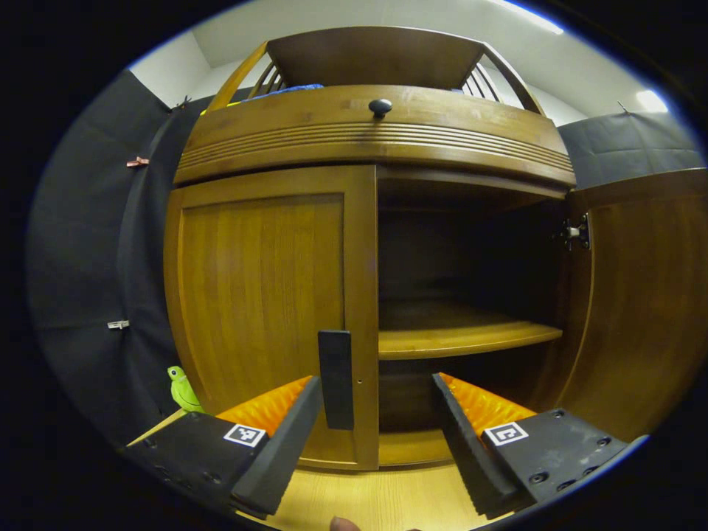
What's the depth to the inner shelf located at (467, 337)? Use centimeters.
26 centimeters
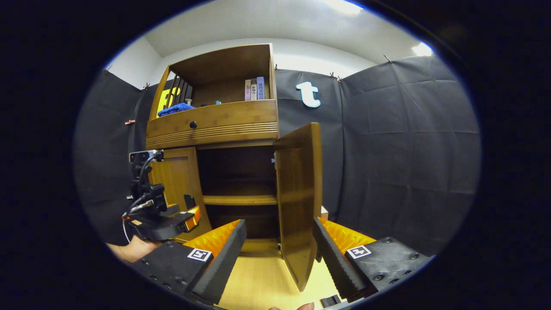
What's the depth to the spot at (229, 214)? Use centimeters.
80 centimeters
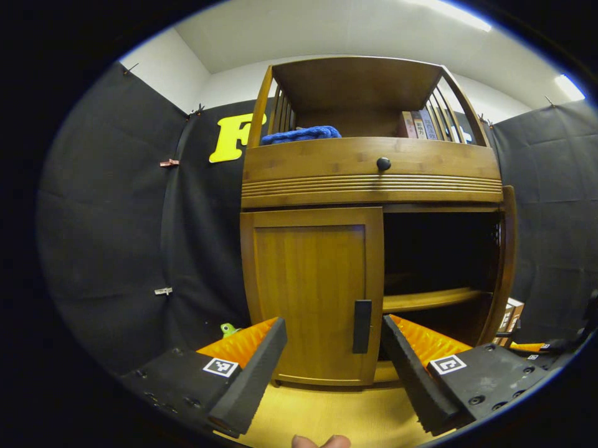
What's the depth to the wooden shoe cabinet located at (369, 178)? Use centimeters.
34 centimeters
